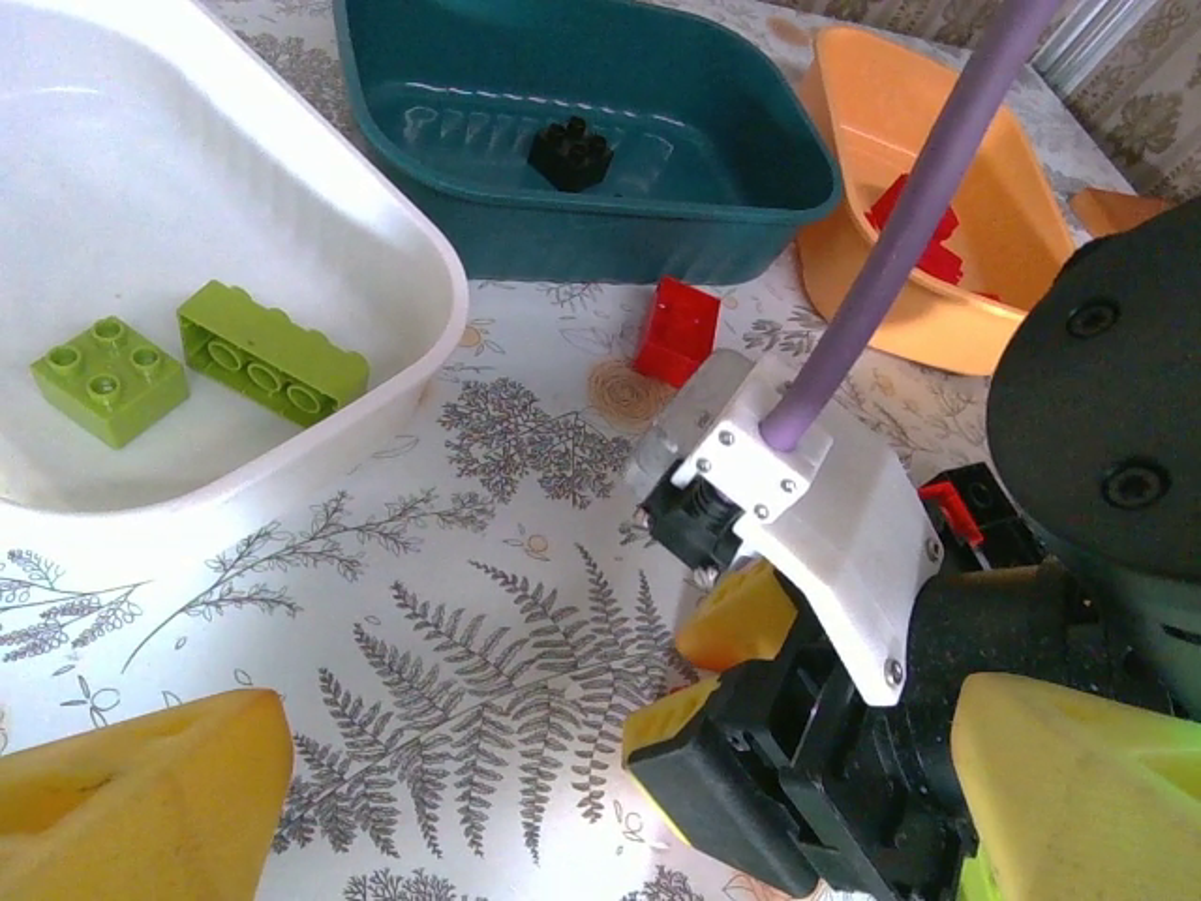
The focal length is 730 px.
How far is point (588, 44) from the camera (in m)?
0.406
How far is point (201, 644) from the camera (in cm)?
22.9
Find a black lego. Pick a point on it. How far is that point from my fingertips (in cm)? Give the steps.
Where the fingertips would meet: pixel (621, 719), depth ≈ 9.4 cm
Black lego: pixel (573, 152), depth ≈ 38.0 cm
Ahead = object depth − fingertip depth = 38.0 − 9.4 = 28.6 cm
Right of the fingertips ≈ -1.9 cm
Down from the fingertips ≈ -19.0 cm
Total distance = √(ahead² + right² + down²) = √(28.6² + (-1.9)² + (-19.0)²) = 34.4 cm
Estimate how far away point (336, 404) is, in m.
0.253
